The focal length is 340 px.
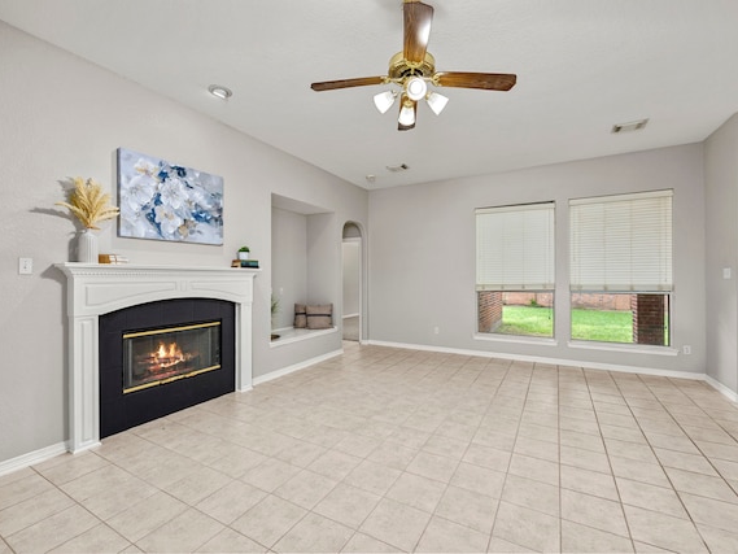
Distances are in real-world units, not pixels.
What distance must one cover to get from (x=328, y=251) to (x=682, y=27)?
4.64 m

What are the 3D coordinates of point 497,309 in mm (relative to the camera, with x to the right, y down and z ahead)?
(2136, 542, 5653)

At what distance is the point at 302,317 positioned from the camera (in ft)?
18.5

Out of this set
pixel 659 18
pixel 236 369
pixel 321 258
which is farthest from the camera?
pixel 321 258

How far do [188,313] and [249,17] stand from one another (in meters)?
2.54

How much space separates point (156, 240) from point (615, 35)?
3955mm

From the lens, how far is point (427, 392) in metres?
3.79

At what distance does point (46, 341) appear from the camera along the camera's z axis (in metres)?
2.40

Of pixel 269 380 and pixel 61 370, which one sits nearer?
pixel 61 370

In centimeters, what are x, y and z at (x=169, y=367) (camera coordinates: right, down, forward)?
(-192, 87, 321)

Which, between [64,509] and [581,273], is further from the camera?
[581,273]

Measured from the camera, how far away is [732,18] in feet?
7.16

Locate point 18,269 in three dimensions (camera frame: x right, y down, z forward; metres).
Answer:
(-2.39, -0.05, 2.27)

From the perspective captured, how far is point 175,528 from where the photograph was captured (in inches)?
67.4

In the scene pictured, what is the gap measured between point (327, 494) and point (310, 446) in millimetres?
603

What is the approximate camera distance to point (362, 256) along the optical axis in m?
6.61

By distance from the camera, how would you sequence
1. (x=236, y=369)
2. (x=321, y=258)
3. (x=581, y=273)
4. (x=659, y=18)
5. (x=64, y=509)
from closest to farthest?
(x=64, y=509), (x=659, y=18), (x=236, y=369), (x=581, y=273), (x=321, y=258)

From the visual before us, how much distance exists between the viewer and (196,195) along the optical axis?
3.38 meters

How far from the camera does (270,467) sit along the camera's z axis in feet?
7.47

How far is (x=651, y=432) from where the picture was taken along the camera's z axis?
2.83 metres

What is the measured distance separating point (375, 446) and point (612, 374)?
12.3ft

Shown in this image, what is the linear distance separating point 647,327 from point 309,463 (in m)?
4.83

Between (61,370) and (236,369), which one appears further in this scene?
(236,369)
